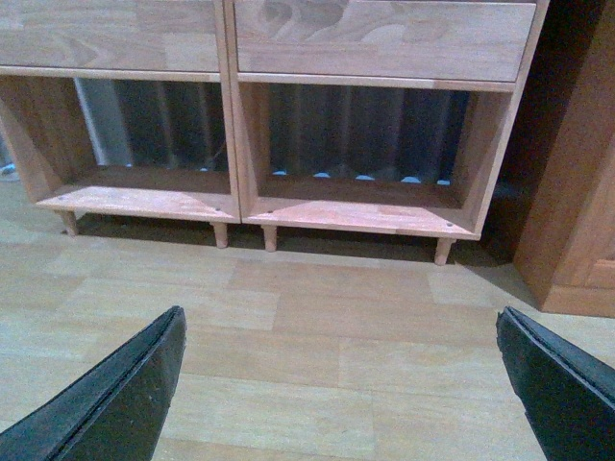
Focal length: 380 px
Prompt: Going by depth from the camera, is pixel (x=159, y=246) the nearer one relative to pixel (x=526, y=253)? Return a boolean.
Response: false

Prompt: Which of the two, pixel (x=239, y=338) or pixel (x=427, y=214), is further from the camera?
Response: pixel (x=427, y=214)

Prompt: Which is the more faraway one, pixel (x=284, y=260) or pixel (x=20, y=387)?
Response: pixel (x=284, y=260)

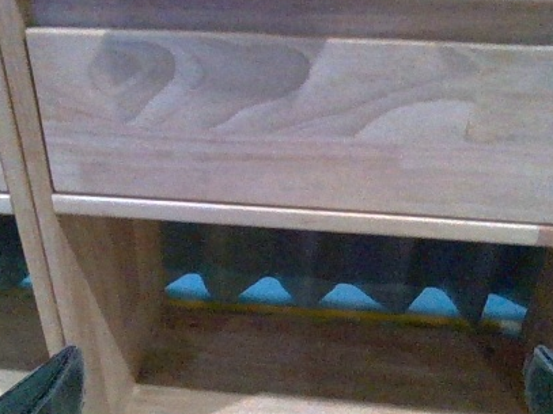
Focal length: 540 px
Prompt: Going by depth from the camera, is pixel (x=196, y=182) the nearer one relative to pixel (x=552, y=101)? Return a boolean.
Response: false

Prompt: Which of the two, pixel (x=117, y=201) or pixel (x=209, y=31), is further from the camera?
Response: pixel (x=117, y=201)

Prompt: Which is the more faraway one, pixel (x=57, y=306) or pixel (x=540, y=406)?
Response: pixel (x=57, y=306)

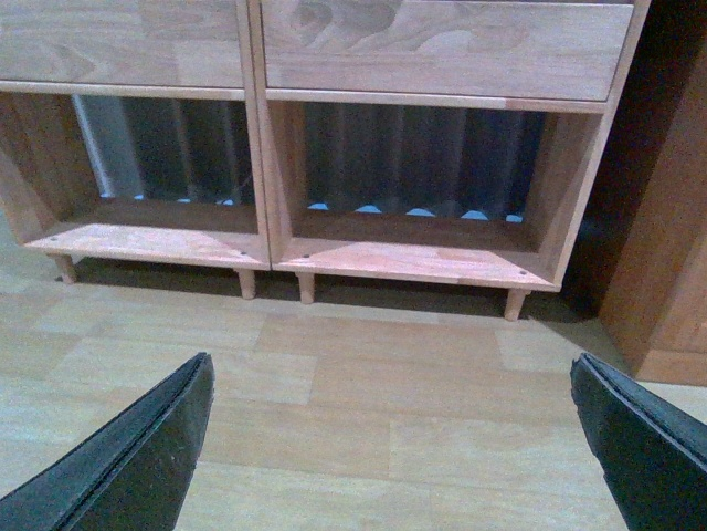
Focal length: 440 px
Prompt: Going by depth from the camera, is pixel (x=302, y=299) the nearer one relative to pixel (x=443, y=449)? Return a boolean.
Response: false

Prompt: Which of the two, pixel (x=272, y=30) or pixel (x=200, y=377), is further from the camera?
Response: pixel (x=272, y=30)

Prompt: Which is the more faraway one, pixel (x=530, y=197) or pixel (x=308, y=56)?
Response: pixel (x=530, y=197)

